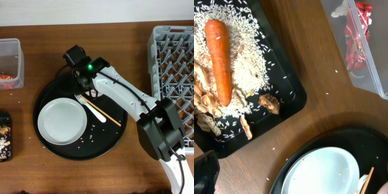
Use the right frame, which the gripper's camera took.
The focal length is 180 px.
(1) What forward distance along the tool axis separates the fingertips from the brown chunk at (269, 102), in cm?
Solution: 20.0 centimetres
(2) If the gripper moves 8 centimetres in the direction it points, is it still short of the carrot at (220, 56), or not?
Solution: yes
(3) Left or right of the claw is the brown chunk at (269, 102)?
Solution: left
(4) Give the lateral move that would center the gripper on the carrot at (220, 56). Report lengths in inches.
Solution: left: 5.0 inches
